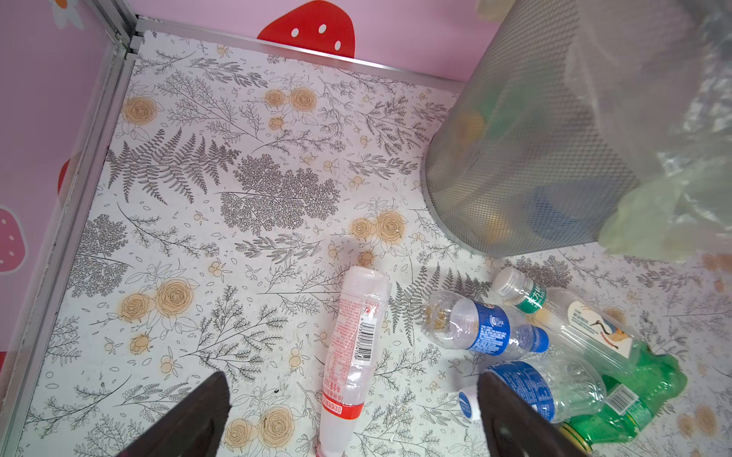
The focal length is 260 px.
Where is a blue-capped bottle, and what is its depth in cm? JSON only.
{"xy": [463, 324], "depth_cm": 28.4}
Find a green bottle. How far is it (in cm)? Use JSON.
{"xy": [639, 392], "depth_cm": 30.2}
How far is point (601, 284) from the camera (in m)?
0.397
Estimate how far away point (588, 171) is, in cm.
17.5
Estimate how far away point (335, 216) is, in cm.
35.2
